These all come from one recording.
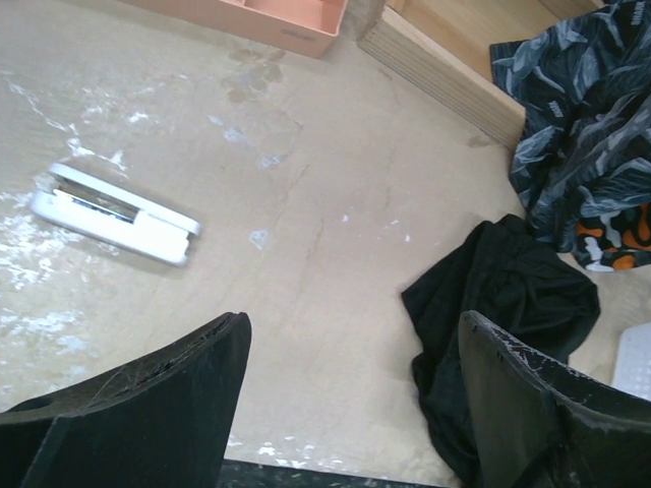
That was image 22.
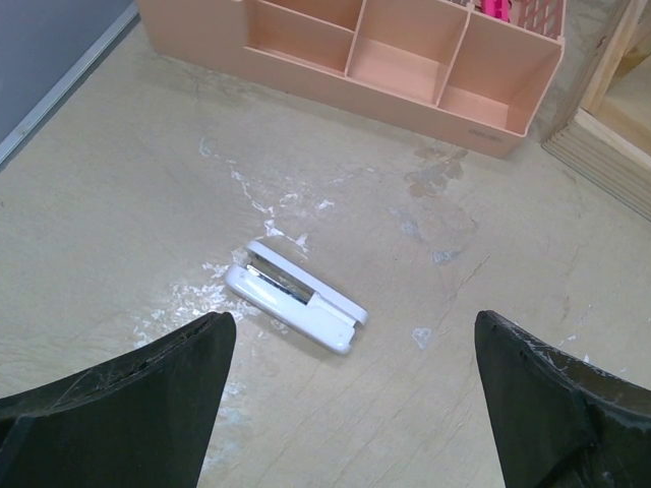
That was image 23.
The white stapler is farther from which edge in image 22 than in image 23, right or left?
right
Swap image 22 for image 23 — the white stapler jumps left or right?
right
